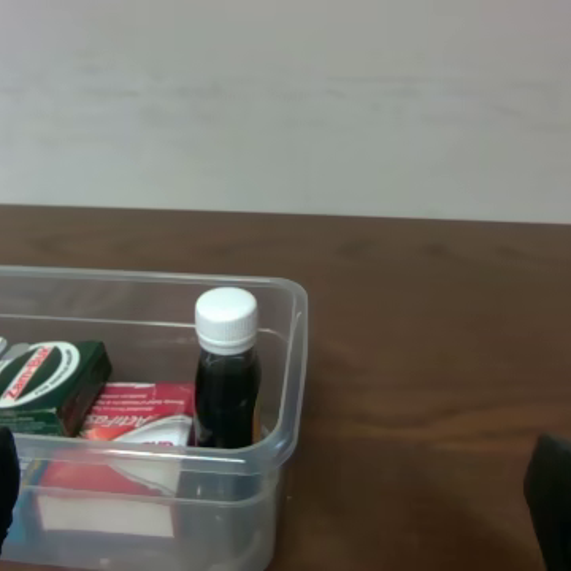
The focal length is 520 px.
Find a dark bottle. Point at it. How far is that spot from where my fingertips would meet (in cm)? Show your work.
Where the fingertips would meet: pixel (270, 472), depth ≈ 9.5 cm
Dark bottle: pixel (229, 378), depth ≈ 24.7 cm
Forward = object depth − fingertip depth = 24.7 − 9.5 = 15.2 cm
Right of the fingertips ≈ -2.0 cm
Down from the fingertips ≈ 1.1 cm
Total distance = √(forward² + right² + down²) = √(15.2² + (-2.0)² + 1.1²) = 15.4 cm
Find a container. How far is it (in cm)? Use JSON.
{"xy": [203, 528], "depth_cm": 22.7}
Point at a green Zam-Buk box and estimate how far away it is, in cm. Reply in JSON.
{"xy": [34, 394], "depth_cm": 27.1}
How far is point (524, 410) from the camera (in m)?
0.339
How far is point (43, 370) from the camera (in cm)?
28.7
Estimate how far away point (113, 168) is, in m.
0.603
